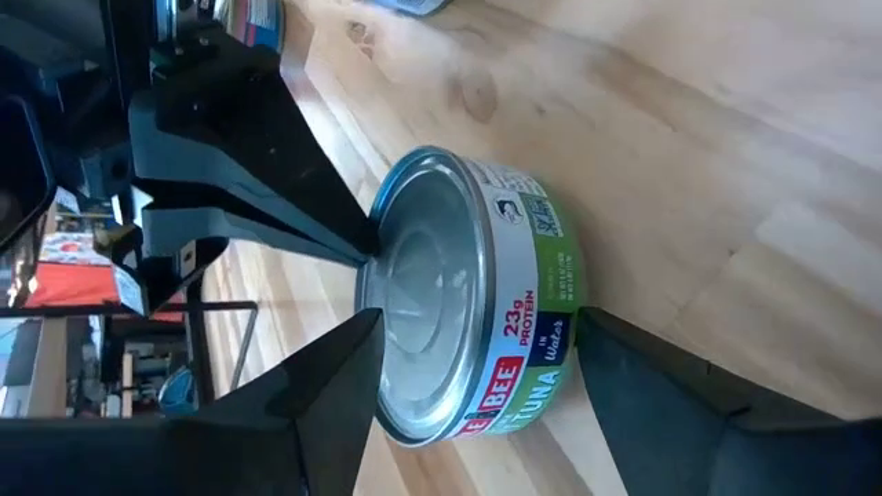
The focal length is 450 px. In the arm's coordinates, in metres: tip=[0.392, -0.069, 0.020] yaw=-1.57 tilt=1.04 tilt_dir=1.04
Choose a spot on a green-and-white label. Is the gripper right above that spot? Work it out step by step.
Green-and-white label: pixel (553, 283)
Where the gripper would land: (485, 329)
Offset right in the picture ~ 0.010 m
Offset up in the picture ~ 0.011 m
Picture right, in the arm's axes = (cos(yaw), sin(yaw)) = (cos(-1.57), sin(-1.57)) = (0.001, -1.000)
Picture up, in the arm's axes = (-sin(yaw), cos(yaw)) = (1.000, 0.001)
Move = offset right * picture right + offset up * picture up = 0.010 * (0.001, -1.000) + 0.011 * (1.000, 0.001) = (0.011, -0.010) m
Goal = tip + move = (0.392, -0.069) + (0.011, -0.010) = (0.403, -0.079) m
Length of the move = sqrt(0.011**2 + (-0.010)**2) = 0.015 m
Lined up (within 0.02 m)? 0.015 < 0.02, so yes
